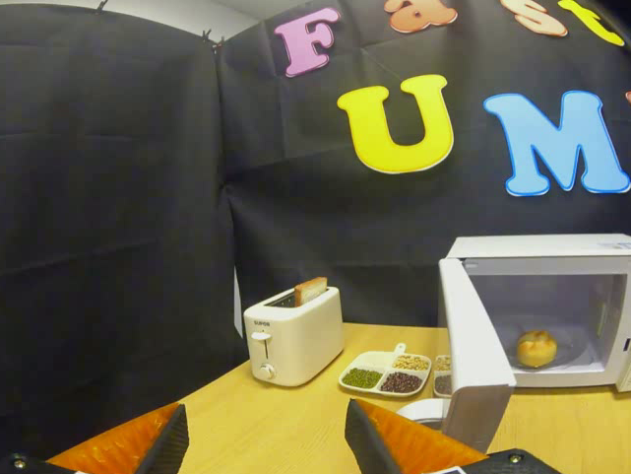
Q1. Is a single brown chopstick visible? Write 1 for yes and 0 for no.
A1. 0

Q2. What depth would a depth sensor at the camera report for the round golden bread roll?
A2. ~38.1 cm

Q3. At which pixel can you see a white toaster, and how far away, in cm?
A3. (294, 335), 50.7 cm

Q4. Where in the image can you see a white dish?
A4. (384, 373)

Q5. I want to know how far pixel (222, 274) is from the camera.
A5. ~96.4 cm

Q6. At what distance from the camera does pixel (316, 132) appear?
A6. ~92.2 cm

